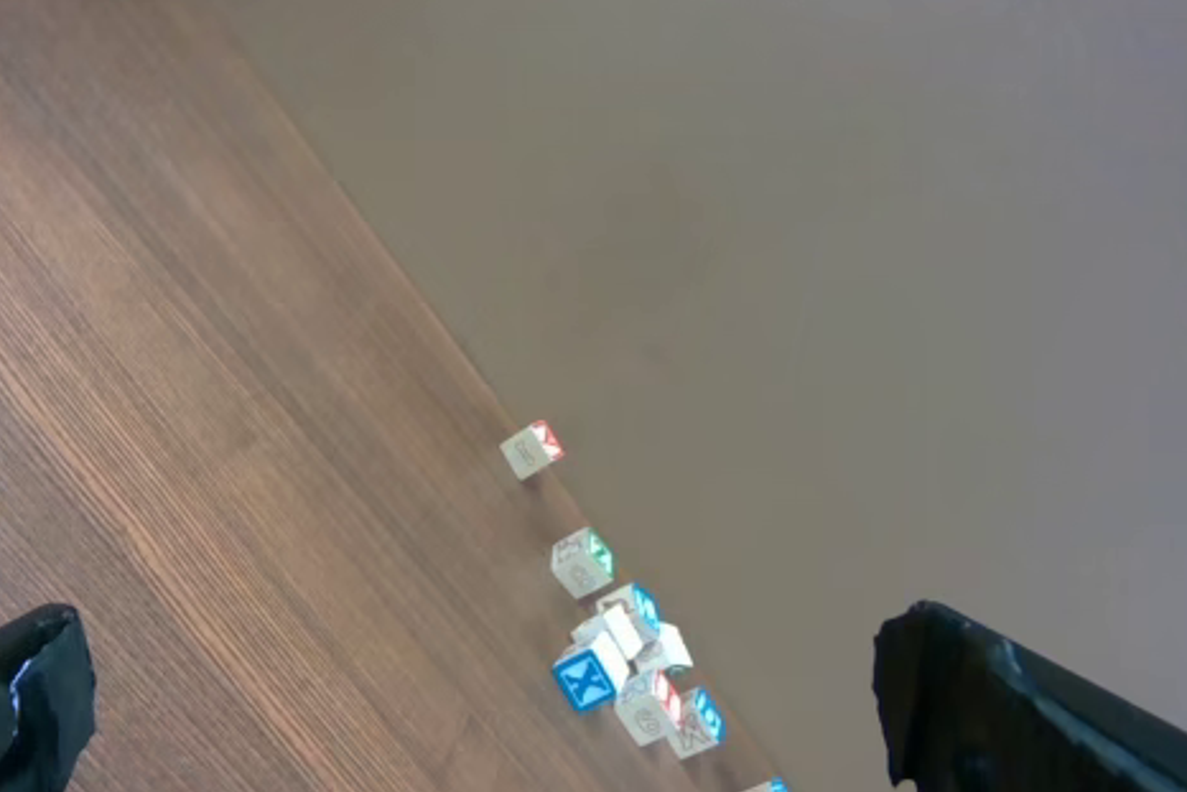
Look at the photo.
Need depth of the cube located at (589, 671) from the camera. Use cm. 46.6 centimeters
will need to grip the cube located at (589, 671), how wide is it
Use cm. 3.9 centimeters
